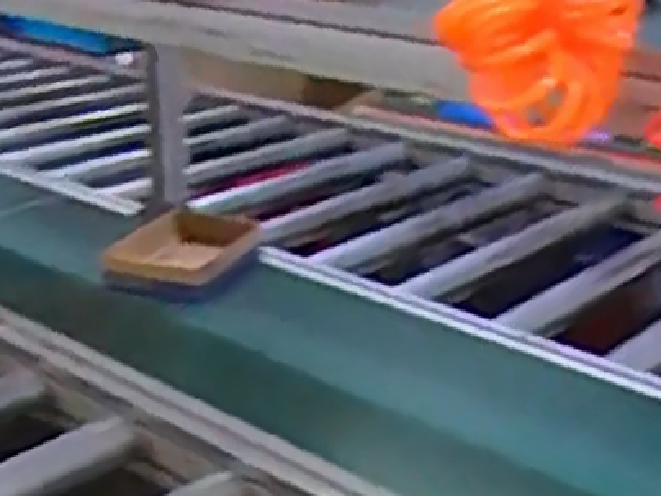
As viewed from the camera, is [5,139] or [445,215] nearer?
[445,215]

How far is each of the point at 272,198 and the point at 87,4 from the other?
736 mm

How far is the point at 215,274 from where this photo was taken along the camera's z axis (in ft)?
4.64

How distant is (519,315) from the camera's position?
4.525 feet

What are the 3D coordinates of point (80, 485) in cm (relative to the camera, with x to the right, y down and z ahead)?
(-22.0, 20.9, 103.2)

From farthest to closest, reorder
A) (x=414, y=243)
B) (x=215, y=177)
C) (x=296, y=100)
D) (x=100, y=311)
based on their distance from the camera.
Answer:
(x=296, y=100) → (x=215, y=177) → (x=414, y=243) → (x=100, y=311)

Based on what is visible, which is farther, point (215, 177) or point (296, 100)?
point (296, 100)

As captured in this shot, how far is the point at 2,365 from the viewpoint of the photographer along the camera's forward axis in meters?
1.28

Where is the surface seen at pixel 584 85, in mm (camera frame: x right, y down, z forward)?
(150, -95, 658)

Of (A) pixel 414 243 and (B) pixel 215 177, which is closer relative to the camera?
(A) pixel 414 243

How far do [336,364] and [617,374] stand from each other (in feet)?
0.98

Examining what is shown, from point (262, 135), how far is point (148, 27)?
117.8cm

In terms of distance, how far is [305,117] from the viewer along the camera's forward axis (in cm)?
231.6

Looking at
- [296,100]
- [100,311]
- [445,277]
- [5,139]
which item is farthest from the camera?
[296,100]

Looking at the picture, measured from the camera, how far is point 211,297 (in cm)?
139.7

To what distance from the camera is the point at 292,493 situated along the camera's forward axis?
3.400 feet

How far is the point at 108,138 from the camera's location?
2.17m

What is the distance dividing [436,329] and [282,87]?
4.206 feet

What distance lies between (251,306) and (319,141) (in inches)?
32.31

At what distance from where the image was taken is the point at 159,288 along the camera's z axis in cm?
140.2

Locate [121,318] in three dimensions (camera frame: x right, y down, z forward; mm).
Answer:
(-250, 84, 1385)

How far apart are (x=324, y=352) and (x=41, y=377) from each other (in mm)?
297

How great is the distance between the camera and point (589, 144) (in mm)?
1875
